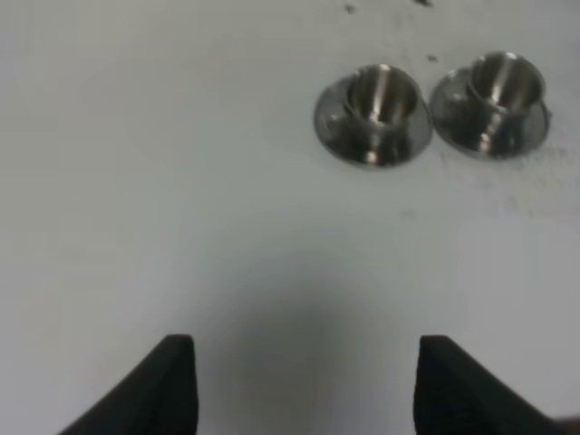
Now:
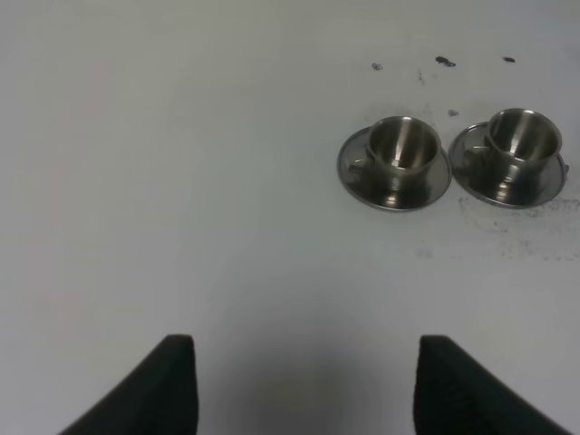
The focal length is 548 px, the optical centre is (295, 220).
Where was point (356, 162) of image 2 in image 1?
[333, 118]
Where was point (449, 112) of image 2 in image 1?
[428, 57]
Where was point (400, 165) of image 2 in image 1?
[379, 119]
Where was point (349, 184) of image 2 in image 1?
[327, 141]
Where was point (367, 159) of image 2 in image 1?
[345, 114]
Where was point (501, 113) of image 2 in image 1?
[482, 59]
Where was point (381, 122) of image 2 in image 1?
[357, 73]
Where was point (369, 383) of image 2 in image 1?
[355, 351]
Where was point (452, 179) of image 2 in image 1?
[433, 132]
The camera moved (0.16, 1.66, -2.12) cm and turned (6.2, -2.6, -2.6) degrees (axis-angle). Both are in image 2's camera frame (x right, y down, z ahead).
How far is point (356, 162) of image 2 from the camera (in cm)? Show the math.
Same point in image 1: (333, 118)
Lens distortion: small
Without the rotation = (333, 118) rotated by (-6.2, 2.6, 2.6) degrees = (361, 180)
Disparity in y = 180 - 162 = 18 px
Pixels from centre = 180 - 220 = -40 px
Depth = (focal length × move down - pixels from centre × move ahead) / disparity = (548 × 1.66 - (-40) × (-2.12)) / 18 = (909.68 - 84.8) / 18 = 824.88 / 18 = 45.8 cm
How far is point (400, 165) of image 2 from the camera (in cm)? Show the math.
Same point in image 1: (379, 119)
Lens distortion: small
Without the rotation = (379, 119) rotated by (-6.2, 2.6, 2.6) degrees = (406, 183)
Disparity in y = 183 - 165 = 18 px
Pixels from centre = 183 - 220 = -37 px
Depth = (focal length × move down - pixels from centre × move ahead) / disparity = (548 × 1.66 - (-37) × (-2.12)) / 18 = (909.68 - 78.44) / 18 = 831.24 / 18 = 46.2 cm
